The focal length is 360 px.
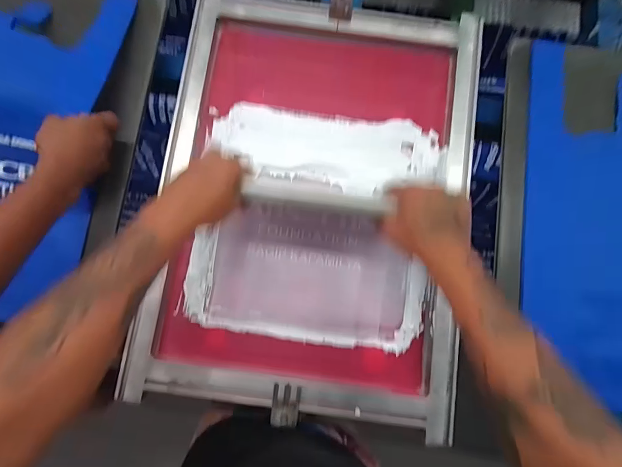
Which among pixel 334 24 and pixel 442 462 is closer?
pixel 334 24

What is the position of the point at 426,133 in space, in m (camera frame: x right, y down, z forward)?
(0.191, -0.166, 0.603)

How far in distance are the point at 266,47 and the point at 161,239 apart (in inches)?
16.26

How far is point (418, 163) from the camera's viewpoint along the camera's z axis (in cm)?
58.9

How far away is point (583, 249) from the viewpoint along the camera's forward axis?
707 millimetres

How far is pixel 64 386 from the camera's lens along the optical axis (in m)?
0.276

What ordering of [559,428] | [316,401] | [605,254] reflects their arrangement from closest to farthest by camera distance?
[559,428]
[316,401]
[605,254]

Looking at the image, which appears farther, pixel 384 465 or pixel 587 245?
pixel 384 465

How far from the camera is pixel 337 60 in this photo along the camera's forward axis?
2.001 feet

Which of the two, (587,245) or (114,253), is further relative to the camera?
(587,245)

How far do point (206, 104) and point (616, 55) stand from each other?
0.710m

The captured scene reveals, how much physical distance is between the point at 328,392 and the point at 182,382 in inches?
8.41

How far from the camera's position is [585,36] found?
666mm

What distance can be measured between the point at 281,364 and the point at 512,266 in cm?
39.5

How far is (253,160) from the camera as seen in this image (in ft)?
1.943

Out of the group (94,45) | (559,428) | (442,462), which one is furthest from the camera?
(442,462)

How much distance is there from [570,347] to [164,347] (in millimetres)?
780

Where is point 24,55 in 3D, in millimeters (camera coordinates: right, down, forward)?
(-550, -342, 680)

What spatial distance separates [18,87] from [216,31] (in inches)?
16.43

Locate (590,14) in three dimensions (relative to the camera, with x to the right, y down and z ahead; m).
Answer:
(0.505, -0.394, 0.664)

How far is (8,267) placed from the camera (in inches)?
14.87

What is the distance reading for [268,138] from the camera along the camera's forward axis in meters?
0.593

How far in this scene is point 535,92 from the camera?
82.4 cm
